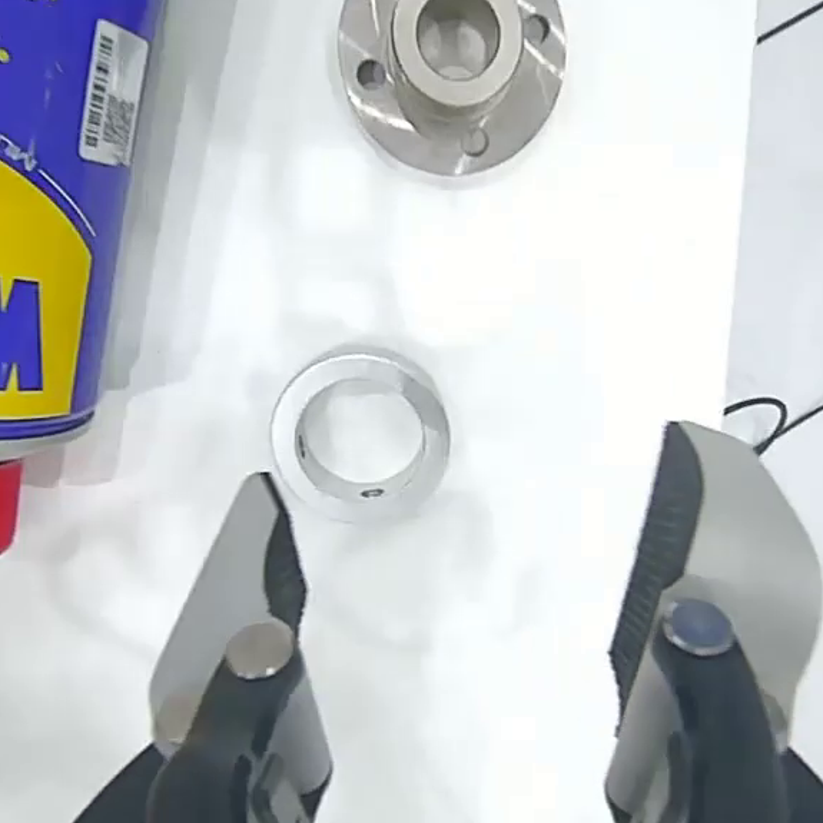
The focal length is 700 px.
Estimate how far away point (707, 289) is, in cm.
21.0
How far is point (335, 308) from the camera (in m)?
0.201
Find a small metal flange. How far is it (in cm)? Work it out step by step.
Position in the image: (451, 50)
Edge pixels: (338, 48), (566, 48)
Span in the image = 566 - 338 = 228 px
Physical span ~ 5.9 cm
Distance from the camera = focal length * physical span / span in the image = 700 * 5.9 / 228 = 18.1 cm
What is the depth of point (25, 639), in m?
0.222
